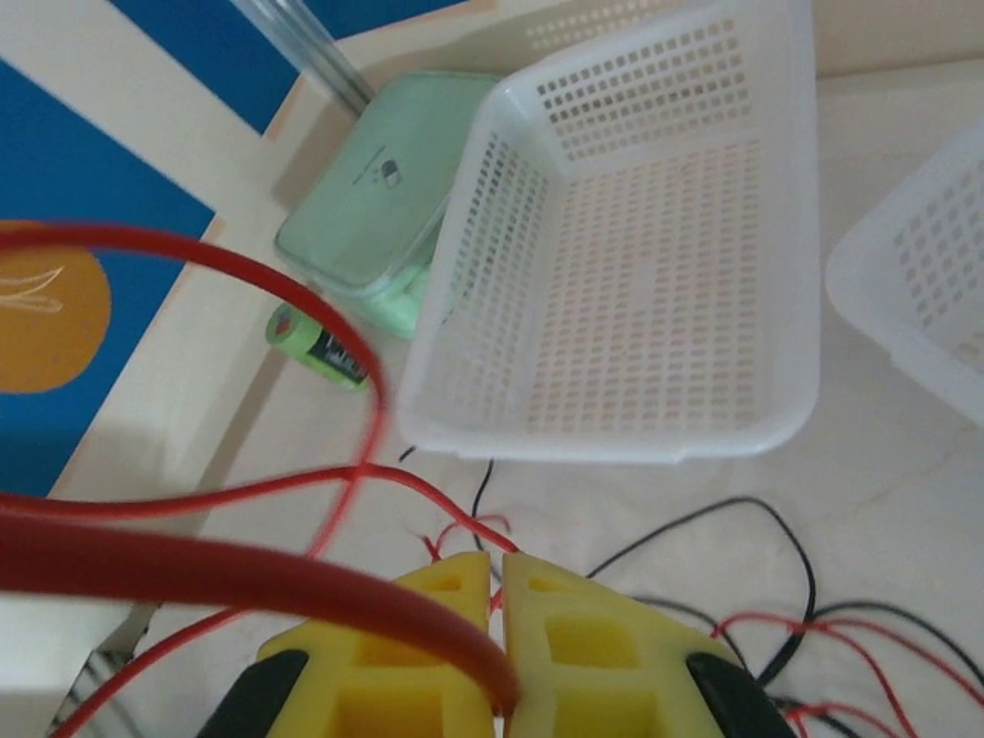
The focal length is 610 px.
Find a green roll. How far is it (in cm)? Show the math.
Pixel: (295, 334)
Opposite edges: (269, 318), (365, 377)
Span in the image = sqrt((365 - 269)^2 + (377 - 318)^2) = 113 px
True span ≈ 10.6 cm
Distance from the camera = focal length * true span / span in the image = 610 * 10.6 / 113 = 57.2 cm
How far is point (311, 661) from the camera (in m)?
0.062
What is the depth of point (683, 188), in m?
0.498
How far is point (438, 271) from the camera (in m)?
0.465
